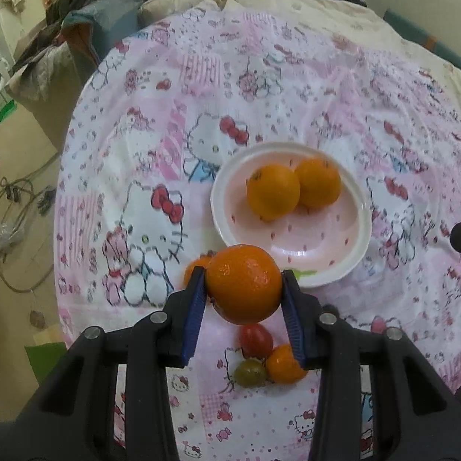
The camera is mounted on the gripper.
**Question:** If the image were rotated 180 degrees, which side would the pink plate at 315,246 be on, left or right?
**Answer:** left

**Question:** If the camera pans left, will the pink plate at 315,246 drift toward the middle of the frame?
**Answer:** no

